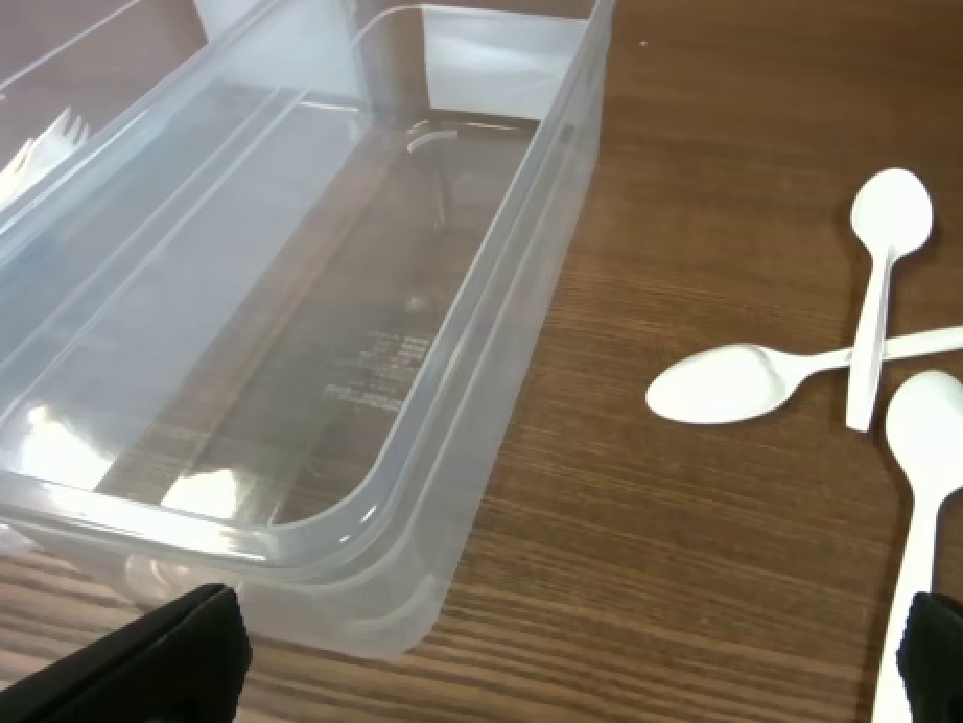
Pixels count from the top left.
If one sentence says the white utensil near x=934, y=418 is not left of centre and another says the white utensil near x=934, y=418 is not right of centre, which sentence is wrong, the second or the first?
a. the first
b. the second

b.

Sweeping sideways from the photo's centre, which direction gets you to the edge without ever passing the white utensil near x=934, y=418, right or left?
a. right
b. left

b.

